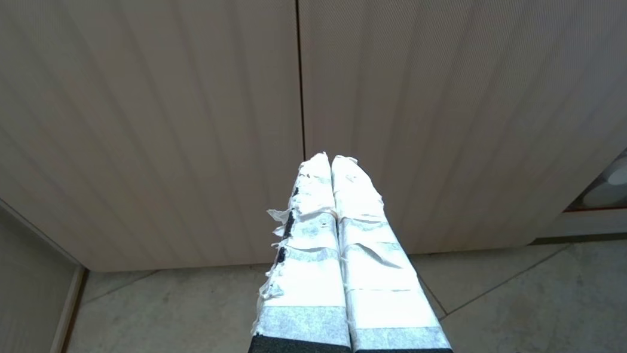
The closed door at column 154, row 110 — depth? About 15.3in from the camera.
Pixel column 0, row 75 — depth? About 13.5in from the camera.
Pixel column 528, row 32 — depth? About 13.8in from the camera.
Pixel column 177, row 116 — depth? About 15.6in from the camera.
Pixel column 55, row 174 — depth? About 18.0in from the camera.
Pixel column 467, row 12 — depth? About 13.0in from the camera.
